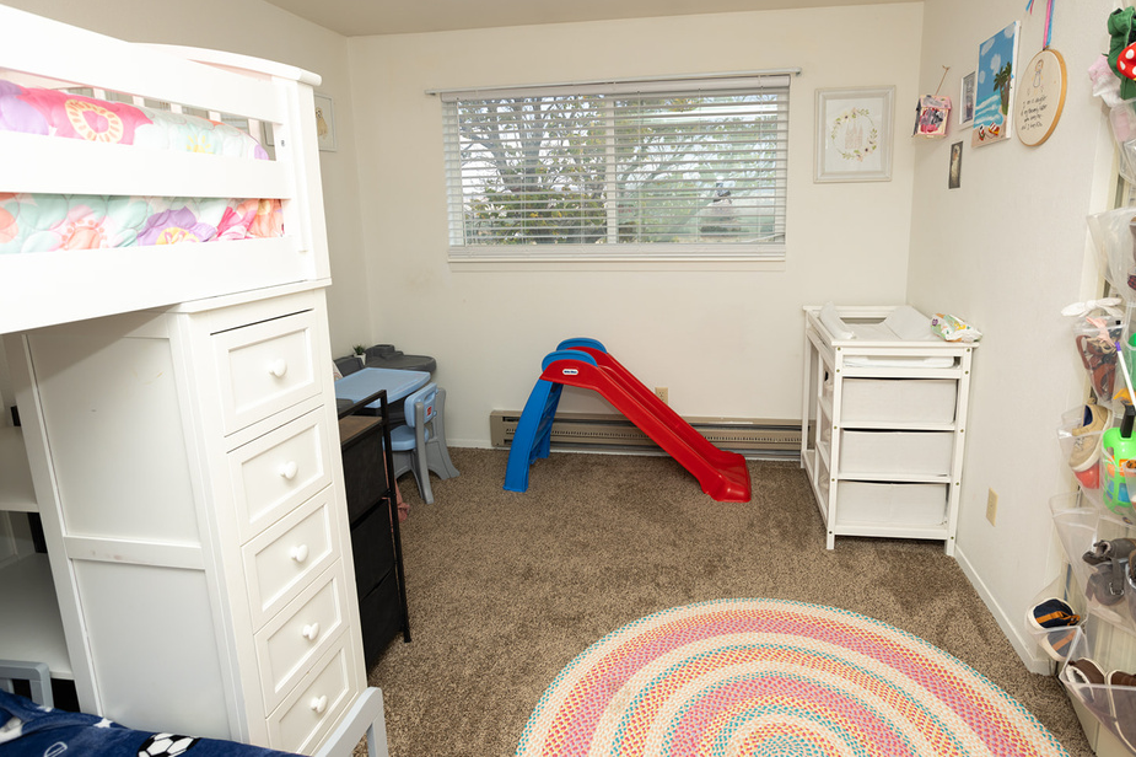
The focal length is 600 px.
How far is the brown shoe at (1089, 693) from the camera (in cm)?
140.2
